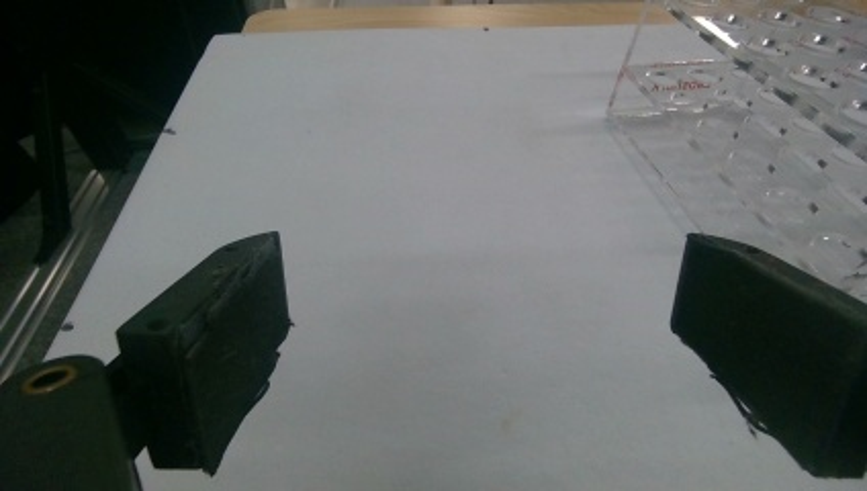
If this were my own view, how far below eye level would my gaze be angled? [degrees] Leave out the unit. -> 48
